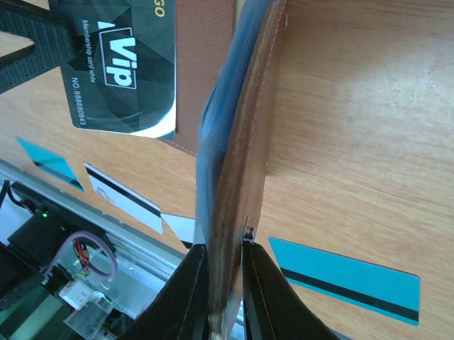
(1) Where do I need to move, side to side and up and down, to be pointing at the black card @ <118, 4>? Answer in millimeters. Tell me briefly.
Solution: About 44 millimetres to the left and 69 millimetres up.
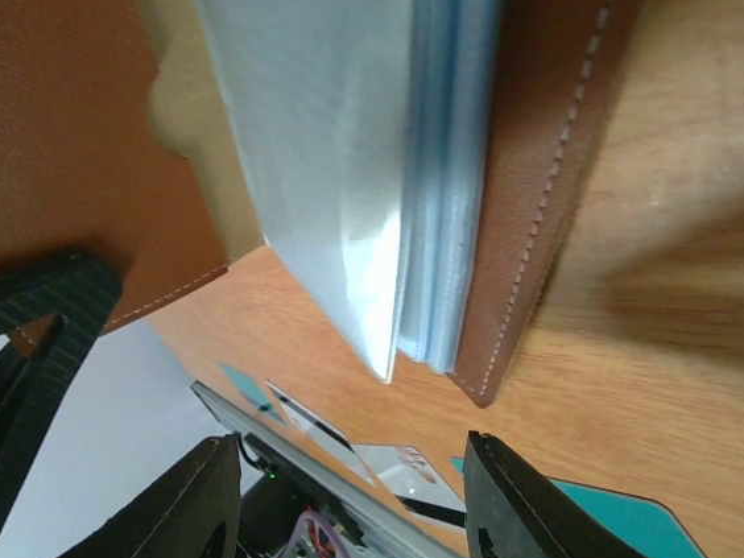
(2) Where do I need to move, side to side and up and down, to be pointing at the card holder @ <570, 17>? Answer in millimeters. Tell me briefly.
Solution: About 26 millimetres to the right and 73 millimetres up.
